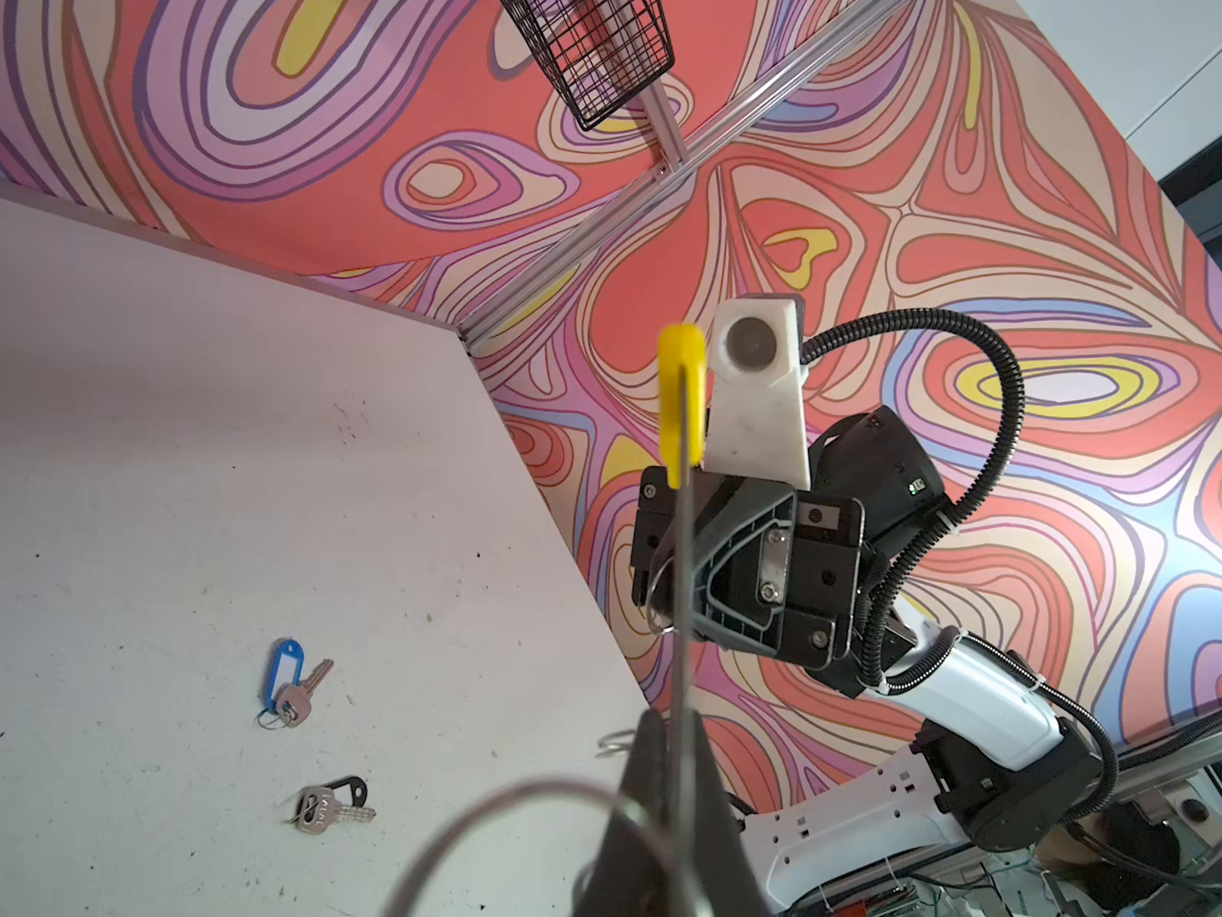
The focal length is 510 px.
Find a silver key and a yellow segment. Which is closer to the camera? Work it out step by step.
Silver key: at (318, 813), depth: about 34.0 cm
Yellow segment: at (684, 345), depth: about 9.9 cm
Depths: 9.9 < 34.0
Closer: yellow segment
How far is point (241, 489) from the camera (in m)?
0.409
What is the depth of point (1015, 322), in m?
0.708
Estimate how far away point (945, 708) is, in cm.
36.2
